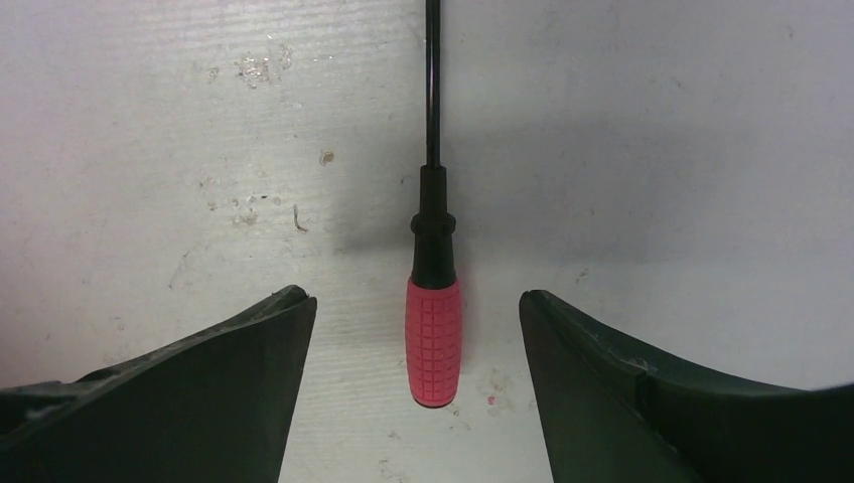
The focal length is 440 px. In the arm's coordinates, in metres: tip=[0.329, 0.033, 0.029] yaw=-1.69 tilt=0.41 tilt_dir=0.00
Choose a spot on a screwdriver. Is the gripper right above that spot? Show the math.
Screwdriver: pixel (434, 302)
Spot straight below the gripper: (416, 282)
Error right in the picture ~ 0.007 m
Error up in the picture ~ -0.006 m
Picture right, in the arm's axes = (cos(yaw), sin(yaw)) = (cos(-1.69), sin(-1.69)) = (-0.119, -0.993)
Picture up, in the arm's axes = (-sin(yaw), cos(yaw)) = (0.993, -0.119)
Move = error right * picture right + error up * picture up = 0.007 * (-0.119, -0.993) + (-0.006) * (0.993, -0.119) = (-0.007, -0.006) m
New position = tip + move = (0.329, 0.033) + (-0.007, -0.006) = (0.322, 0.027) m
Length of the move = sqrt((-0.007)**2 + (-0.006)**2) = 0.009 m
Lined up (within 0.02 m)? 0.009 < 0.02, so yes
